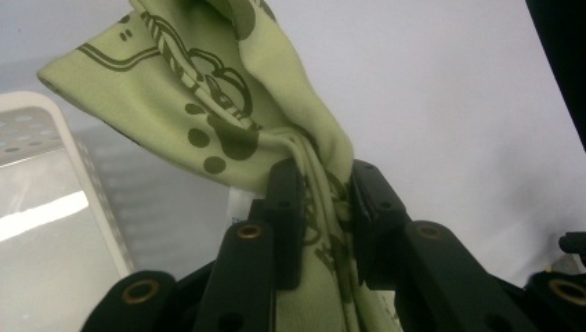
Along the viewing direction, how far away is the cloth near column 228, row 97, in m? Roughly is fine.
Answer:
Roughly 0.12 m from the viewpoint.
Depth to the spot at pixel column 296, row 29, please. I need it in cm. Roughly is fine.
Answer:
33 cm, roughly.
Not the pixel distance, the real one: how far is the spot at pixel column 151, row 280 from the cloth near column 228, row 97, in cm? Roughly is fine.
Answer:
About 7 cm, straight-line.
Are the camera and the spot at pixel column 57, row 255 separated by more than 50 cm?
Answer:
no
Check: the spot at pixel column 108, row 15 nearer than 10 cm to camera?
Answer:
no
